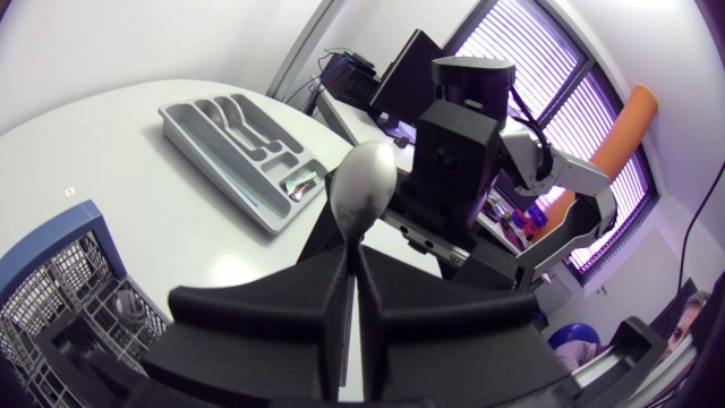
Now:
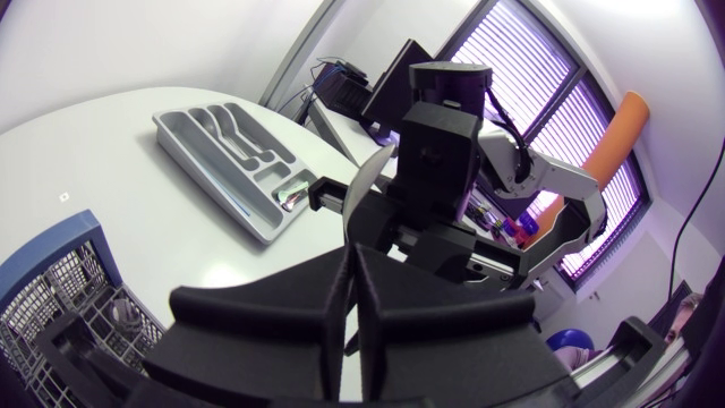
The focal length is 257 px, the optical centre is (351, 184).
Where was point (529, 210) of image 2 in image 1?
[538, 202]
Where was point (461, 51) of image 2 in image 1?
[469, 41]
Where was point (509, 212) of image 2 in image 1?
[518, 204]
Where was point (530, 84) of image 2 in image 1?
[538, 75]
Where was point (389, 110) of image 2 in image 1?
[397, 101]
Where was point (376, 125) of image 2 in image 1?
[385, 115]
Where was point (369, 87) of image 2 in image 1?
[377, 78]
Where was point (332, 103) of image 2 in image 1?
[340, 94]
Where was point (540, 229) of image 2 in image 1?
[549, 221]
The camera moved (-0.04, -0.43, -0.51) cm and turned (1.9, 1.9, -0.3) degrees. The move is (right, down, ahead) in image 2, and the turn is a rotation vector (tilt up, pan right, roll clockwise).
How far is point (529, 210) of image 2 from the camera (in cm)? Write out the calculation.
Same point in image 1: (538, 202)
Lens distortion: too large to triangulate
Depth ≈ 198.4 cm
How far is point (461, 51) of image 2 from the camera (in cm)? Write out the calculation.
Same point in image 1: (469, 41)
Lens distortion: too large to triangulate
Depth ≈ 191.9 cm
